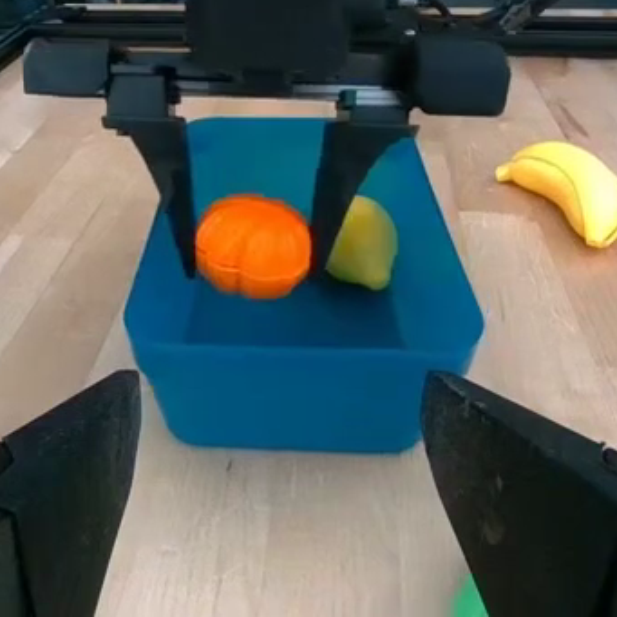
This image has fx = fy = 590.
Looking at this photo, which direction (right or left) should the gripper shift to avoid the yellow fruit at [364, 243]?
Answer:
Left.
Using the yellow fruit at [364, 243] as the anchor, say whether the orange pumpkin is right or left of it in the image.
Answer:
Left.
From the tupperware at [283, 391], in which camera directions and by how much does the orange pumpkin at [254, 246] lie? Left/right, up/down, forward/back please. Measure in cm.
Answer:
Left: 0.9 centimetres, up: 5.4 centimetres and forward: 3.8 centimetres.
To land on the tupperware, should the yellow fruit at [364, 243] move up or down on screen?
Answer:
Down.
